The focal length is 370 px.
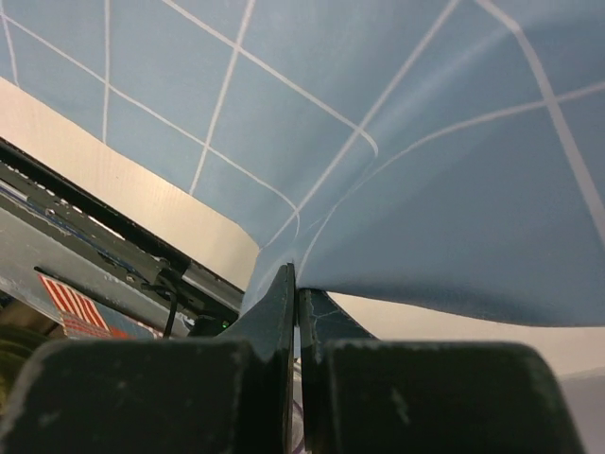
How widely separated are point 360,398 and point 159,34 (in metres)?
0.243

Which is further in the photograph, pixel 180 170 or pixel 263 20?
pixel 180 170

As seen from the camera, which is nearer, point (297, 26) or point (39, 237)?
point (297, 26)

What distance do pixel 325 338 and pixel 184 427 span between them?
1.99 inches

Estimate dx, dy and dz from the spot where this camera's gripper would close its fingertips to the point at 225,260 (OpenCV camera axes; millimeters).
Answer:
(-76, 16, 221)

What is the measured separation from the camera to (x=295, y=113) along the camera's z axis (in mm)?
220

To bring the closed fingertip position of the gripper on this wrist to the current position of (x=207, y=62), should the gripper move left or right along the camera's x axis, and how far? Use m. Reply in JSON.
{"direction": "left", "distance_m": 0.055}

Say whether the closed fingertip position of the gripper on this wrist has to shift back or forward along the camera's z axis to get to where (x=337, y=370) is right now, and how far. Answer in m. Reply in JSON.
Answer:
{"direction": "back", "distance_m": 0.116}

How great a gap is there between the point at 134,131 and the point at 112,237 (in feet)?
0.620

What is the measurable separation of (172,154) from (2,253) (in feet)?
1.790

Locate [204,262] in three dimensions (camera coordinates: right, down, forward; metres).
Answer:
(-0.104, 0.036, 0.391)

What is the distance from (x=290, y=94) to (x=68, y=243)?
41.8 centimetres

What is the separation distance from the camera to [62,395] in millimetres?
31

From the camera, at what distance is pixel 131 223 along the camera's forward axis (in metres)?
0.394

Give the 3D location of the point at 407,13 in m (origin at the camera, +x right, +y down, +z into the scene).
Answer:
(0.047, -0.095, 0.162)

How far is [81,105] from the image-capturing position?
28.7 cm

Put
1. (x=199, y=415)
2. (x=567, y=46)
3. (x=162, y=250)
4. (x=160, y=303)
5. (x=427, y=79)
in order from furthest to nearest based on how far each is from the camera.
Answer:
(x=160, y=303) > (x=162, y=250) > (x=427, y=79) > (x=567, y=46) > (x=199, y=415)

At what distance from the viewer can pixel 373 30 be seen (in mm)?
172

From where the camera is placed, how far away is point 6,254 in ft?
2.042

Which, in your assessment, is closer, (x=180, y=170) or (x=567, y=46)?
(x=567, y=46)

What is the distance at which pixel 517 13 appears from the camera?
149mm

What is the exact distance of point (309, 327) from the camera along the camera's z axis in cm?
8.4

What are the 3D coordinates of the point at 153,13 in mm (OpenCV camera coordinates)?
(-85, -123, 209)

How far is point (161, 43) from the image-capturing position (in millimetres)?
221

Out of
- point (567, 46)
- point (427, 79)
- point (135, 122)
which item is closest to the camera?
point (567, 46)

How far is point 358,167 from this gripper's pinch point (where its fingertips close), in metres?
0.099

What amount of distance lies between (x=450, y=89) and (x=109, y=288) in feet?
1.761
